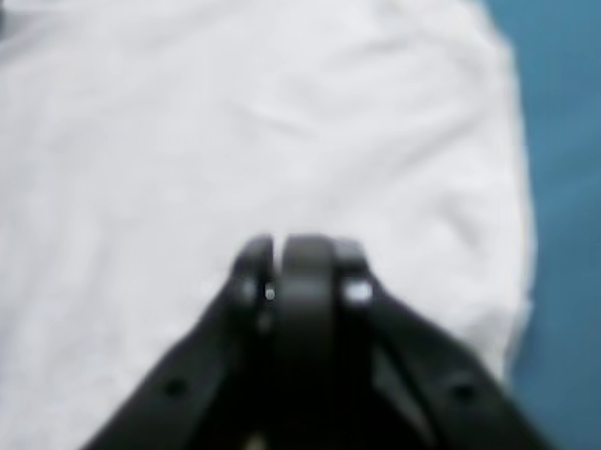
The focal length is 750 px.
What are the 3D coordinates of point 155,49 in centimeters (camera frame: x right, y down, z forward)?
(-8.9, -10.7, 47.4)

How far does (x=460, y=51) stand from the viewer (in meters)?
0.357

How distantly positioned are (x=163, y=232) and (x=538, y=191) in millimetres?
186

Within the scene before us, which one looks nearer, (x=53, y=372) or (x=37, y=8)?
(x=53, y=372)

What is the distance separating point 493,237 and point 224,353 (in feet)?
0.731

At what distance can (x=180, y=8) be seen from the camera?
48.6 centimetres

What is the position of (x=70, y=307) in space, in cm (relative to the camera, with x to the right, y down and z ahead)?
(-11.9, 4.3, 38.7)

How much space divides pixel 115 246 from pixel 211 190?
6.0 centimetres

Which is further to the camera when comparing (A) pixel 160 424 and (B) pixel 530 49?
(B) pixel 530 49

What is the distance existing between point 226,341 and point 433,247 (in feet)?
0.729

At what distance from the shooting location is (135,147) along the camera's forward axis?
0.431 metres

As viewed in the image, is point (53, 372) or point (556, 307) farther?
point (53, 372)

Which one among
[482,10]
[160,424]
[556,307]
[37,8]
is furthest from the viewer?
[37,8]

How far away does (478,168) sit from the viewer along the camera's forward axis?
1.035 feet

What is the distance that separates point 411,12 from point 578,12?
0.084m

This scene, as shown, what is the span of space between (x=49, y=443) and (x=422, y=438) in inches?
12.01

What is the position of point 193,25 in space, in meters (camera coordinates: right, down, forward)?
(-0.065, -0.120, 0.468)

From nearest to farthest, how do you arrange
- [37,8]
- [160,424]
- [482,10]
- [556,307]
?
[160,424], [556,307], [482,10], [37,8]

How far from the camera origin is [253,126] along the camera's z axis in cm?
39.4

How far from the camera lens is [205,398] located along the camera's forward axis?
0.264 feet

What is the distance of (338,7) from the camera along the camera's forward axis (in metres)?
0.415

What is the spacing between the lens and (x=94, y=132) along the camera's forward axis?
0.459 meters

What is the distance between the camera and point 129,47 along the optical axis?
0.490 meters
